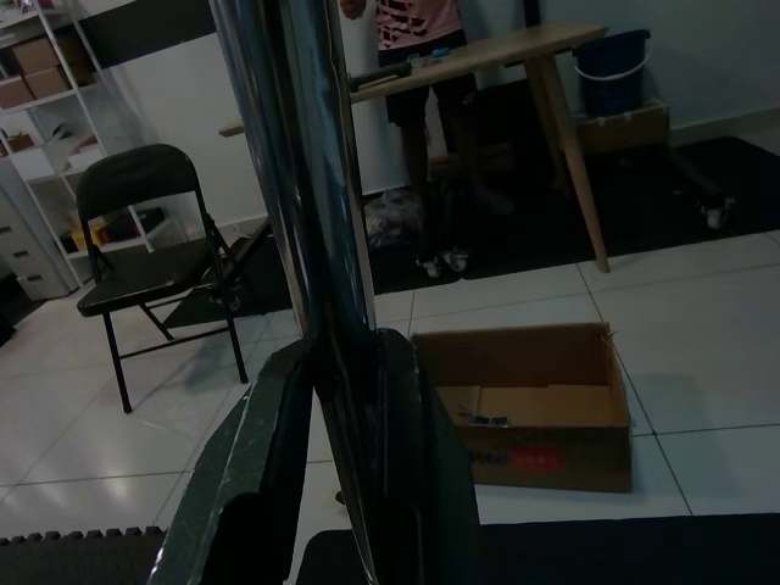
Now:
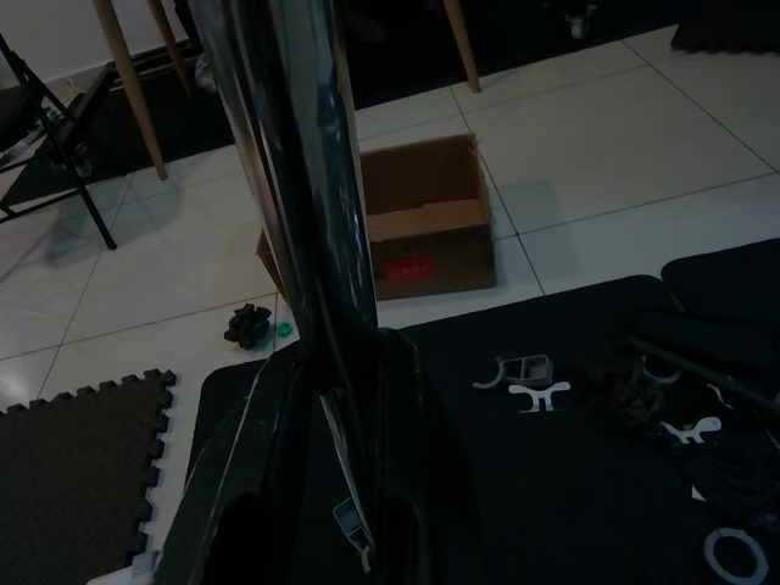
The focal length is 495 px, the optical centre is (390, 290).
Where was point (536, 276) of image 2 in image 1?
[681, 489]
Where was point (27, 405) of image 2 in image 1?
[143, 530]
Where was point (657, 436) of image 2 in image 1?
out of view
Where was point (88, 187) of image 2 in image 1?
[235, 320]
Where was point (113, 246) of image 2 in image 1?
[245, 380]
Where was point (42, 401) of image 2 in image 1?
[156, 529]
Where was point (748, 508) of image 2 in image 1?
out of view
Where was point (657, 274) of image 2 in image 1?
out of view
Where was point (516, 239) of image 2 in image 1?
[653, 439]
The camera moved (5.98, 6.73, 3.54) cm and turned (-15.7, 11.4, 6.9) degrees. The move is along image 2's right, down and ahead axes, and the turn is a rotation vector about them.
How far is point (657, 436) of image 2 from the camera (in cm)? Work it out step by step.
In image 1: out of view, so can't triangulate
Depth ≈ 72.3 cm
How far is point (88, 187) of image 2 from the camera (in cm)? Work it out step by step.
In image 1: (235, 320)
Lens distortion: small
Corrected for the turn = (235, 320) rotated by (15.7, -11.4, -6.9) degrees = (111, 206)
Disparity in x = 111 − 88 = 23 px
Pixels from centre = 111 − 390 = -279 px
Depth = (focal length × move right − pixels from centre × move ahead) / disparity = (495 × 5.98 − (-279) × 3.54) / 23 = (2960.1 − (-987.66)) / 23 = 3947.76 / 23 = 171.6 cm
